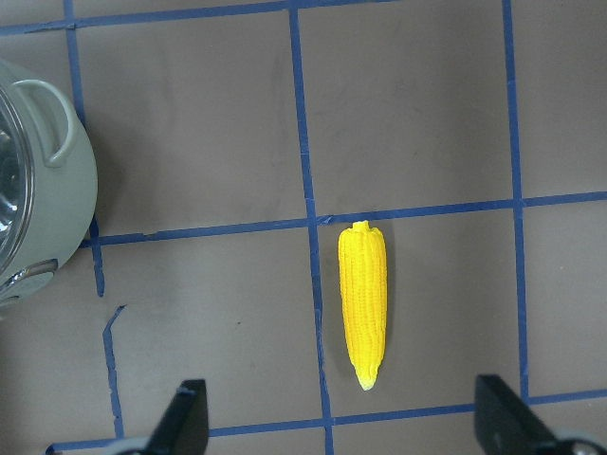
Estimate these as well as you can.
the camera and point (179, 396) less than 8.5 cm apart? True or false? False.
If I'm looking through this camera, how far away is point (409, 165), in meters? ~0.491 m.
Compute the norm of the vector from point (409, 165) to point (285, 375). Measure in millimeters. ~279 mm.
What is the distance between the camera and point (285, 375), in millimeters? ~509 mm.
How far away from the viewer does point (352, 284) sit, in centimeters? ~46.2 cm.
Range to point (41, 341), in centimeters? ~49.9 cm.
